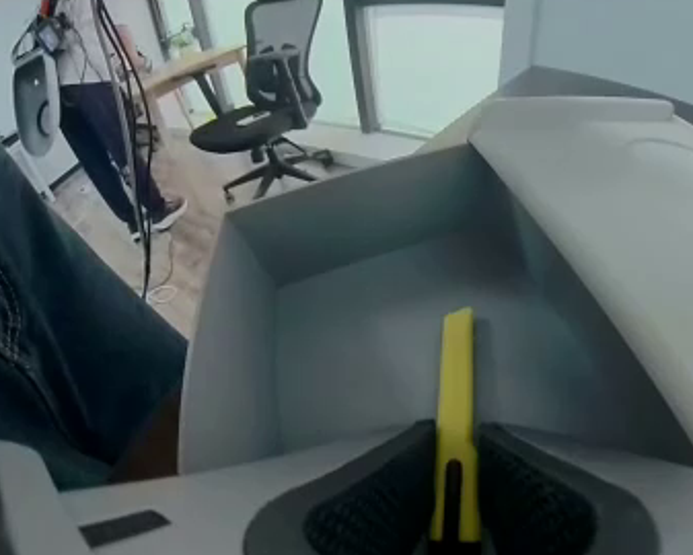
So how far away from us is the point at [465, 79] in this picture?
=> I'd say 1.40 m.
The point at [406, 89] — depth?
=> Its depth is about 1.71 m.
Camera-to-point at [687, 93] range?
=> Maybe 0.56 m.
Work out how far the point at [258, 85] is from the point at [661, 52].
=> roughly 1.98 m
Need the farther of the point at [389, 15] and the point at [661, 52] from the camera.
=> The point at [389, 15] lies farther out.
What's the depth of the point at [258, 85] in this frame?
=> Around 1.71 m.
In this picture, how far from the camera is the point at [449, 89]?
=> Its depth is about 1.51 m.
